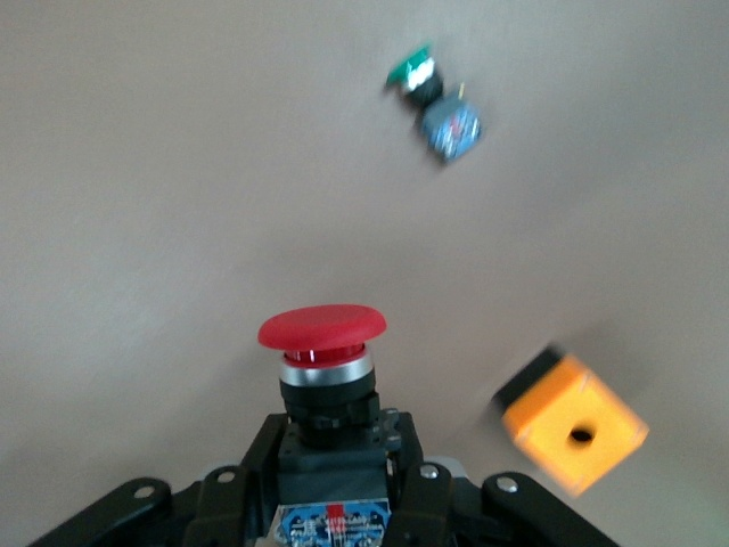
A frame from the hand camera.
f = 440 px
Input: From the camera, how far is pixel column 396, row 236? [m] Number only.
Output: 0.367
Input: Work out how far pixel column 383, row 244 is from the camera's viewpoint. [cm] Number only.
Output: 36.9
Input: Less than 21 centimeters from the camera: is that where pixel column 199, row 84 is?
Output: No
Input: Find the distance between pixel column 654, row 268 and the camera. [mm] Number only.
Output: 376
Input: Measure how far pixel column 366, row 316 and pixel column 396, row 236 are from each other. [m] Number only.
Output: 0.228
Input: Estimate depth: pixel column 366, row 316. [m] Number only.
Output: 0.145
